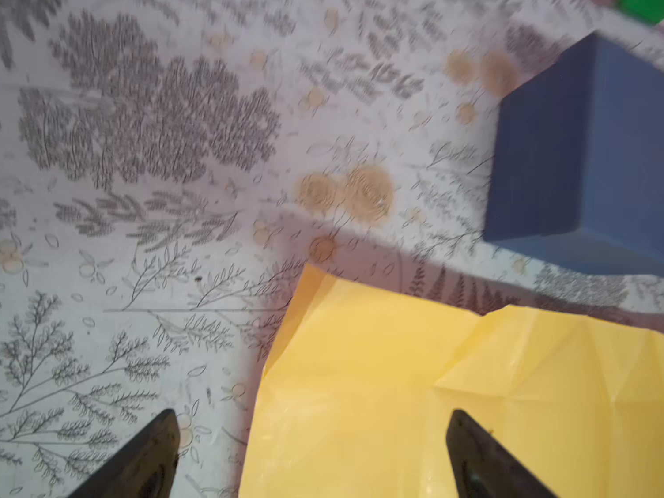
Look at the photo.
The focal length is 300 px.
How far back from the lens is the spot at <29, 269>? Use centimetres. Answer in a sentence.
The estimated depth of the spot at <29, 269> from the camera is 16.1 centimetres.
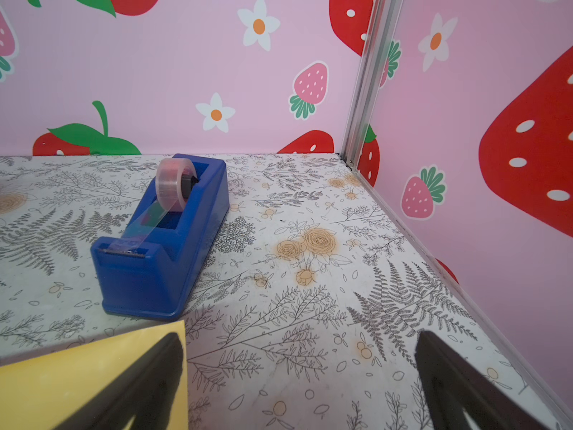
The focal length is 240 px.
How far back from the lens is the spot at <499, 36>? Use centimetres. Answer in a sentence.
The estimated depth of the spot at <499, 36> from the camera is 24.4 centimetres.
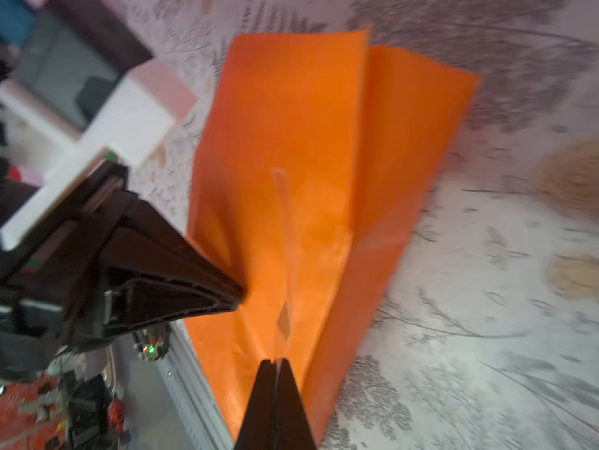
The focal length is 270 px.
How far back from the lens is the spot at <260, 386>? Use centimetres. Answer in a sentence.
The estimated depth of the spot at <260, 386> from the camera is 7.9 centimetres.
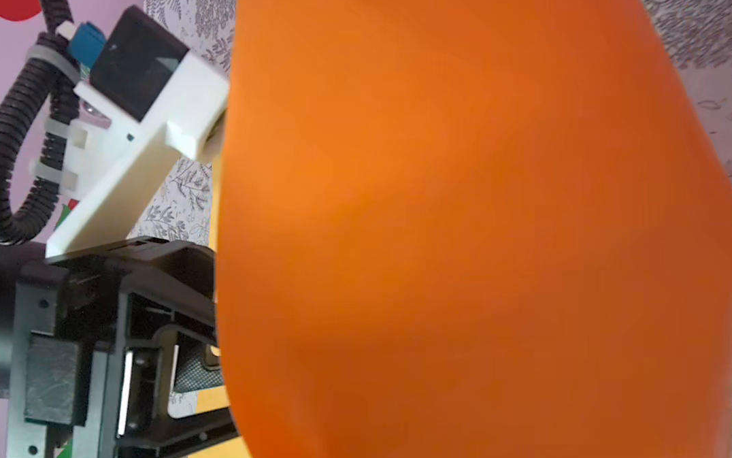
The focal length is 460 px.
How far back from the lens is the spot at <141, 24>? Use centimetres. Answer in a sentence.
The estimated depth of the spot at <141, 24> from the camera is 16.9 centimetres.
